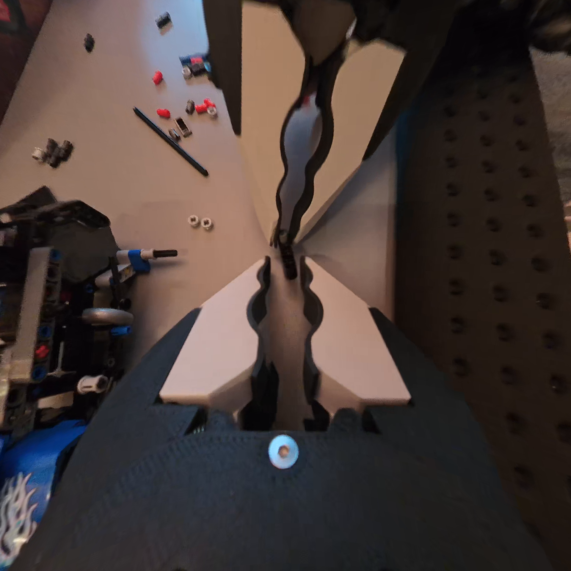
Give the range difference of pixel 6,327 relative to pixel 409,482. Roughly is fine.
5 cm.
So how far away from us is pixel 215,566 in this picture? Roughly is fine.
4 cm.
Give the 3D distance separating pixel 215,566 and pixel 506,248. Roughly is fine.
19 cm.
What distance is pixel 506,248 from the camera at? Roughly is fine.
14 cm.
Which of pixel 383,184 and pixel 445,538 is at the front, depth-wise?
Pixel 445,538.
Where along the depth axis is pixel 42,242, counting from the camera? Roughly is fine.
11 cm.
